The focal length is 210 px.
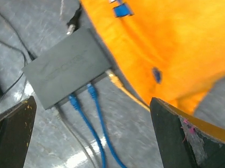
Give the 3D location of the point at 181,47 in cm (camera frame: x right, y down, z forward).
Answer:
(9.8, -5.2, 30.6)

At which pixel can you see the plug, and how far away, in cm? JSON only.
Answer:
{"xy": [111, 76], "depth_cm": 40.7}

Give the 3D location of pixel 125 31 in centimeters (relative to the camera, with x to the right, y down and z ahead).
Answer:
(2.3, -9.8, 38.9)

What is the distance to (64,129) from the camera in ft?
1.41

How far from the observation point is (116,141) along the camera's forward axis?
1.378ft

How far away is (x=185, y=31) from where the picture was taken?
0.29 meters

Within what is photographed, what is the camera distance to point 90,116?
0.43 metres

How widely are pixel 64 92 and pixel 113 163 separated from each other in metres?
0.17

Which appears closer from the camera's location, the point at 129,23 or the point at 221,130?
the point at 221,130

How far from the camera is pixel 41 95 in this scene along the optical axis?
40.8 cm

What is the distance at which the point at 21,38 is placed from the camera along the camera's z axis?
44.1cm

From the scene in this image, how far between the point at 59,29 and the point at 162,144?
36.9 cm

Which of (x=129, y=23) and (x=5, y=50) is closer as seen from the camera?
(x=129, y=23)

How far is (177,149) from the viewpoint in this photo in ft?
0.35

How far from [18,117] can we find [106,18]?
1.074 feet

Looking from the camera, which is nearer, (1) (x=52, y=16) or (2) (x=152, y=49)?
(2) (x=152, y=49)

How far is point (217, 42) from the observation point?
286 millimetres

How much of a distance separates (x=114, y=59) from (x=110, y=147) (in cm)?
17.6
